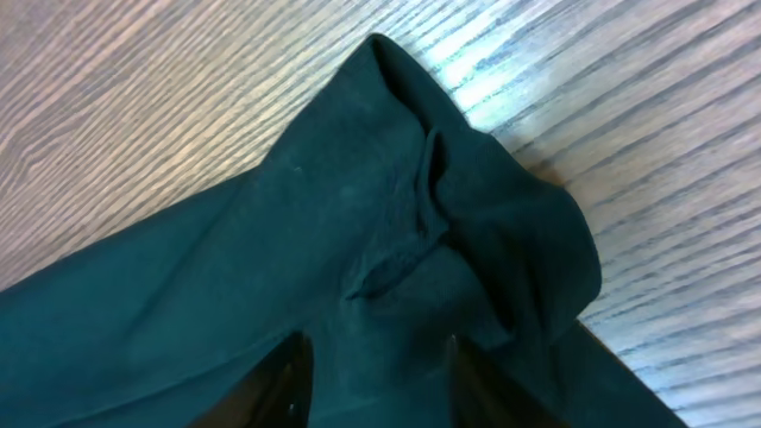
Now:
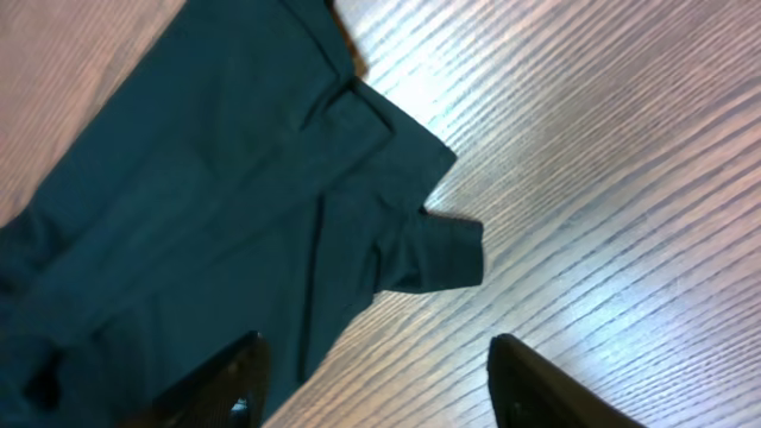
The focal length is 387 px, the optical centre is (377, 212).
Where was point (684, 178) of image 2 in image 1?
out of view
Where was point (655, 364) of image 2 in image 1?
out of view
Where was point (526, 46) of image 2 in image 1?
out of view
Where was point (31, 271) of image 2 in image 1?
out of view
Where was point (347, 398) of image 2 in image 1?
out of view
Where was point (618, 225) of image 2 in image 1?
out of view
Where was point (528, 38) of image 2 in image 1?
out of view
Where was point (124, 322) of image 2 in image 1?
out of view
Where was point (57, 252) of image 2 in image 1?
out of view
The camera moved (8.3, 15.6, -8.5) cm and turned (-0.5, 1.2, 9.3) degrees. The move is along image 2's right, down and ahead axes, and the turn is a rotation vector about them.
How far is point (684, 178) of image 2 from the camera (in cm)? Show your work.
Match in image 1: out of view, so can't triangulate
Depth ≈ 21.1 cm
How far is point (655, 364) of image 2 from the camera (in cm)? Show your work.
Match in image 1: out of view, so can't triangulate
Depth ≈ 23.7 cm
